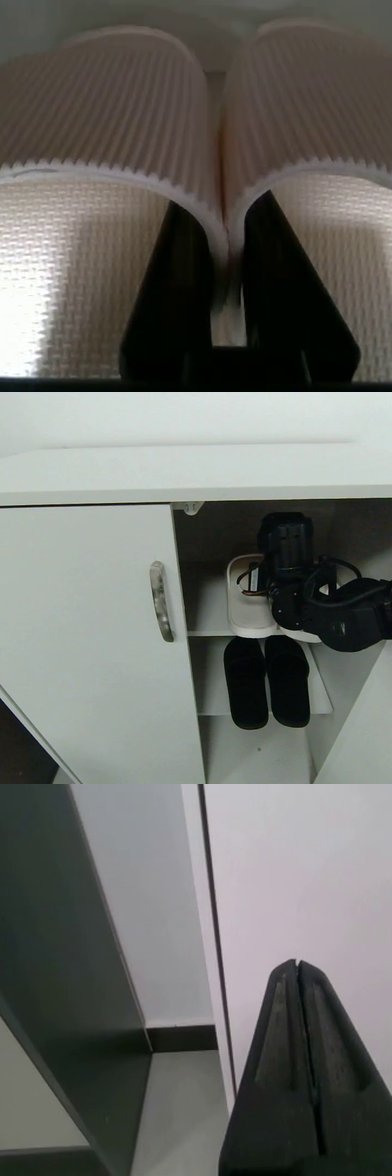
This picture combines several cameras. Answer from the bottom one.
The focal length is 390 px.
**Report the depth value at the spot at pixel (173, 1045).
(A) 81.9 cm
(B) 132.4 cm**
A

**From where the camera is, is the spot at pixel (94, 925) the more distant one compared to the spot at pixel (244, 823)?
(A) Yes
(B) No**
A

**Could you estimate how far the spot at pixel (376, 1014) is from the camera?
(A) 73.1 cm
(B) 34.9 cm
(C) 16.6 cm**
B

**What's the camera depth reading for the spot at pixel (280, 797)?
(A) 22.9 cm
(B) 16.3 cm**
A

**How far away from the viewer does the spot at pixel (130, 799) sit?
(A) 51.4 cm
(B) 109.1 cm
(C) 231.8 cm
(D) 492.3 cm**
A

